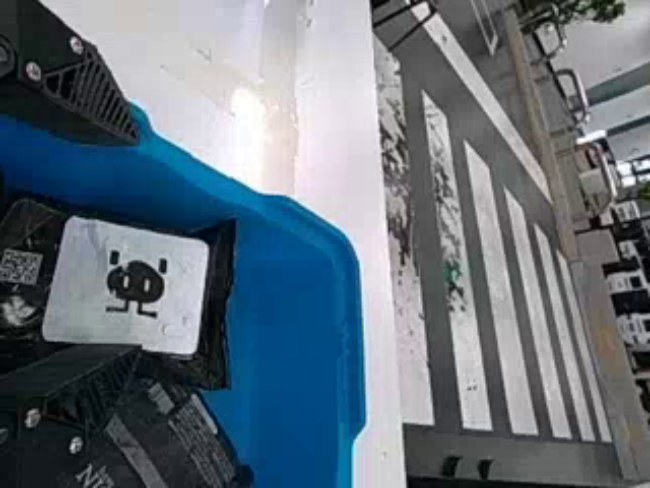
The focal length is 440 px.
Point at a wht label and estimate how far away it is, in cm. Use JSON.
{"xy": [131, 273], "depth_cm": 19.3}
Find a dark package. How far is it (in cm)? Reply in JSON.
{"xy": [41, 301], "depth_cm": 16.8}
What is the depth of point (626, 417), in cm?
519.8
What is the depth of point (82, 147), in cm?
19.1
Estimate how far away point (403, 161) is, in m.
2.558
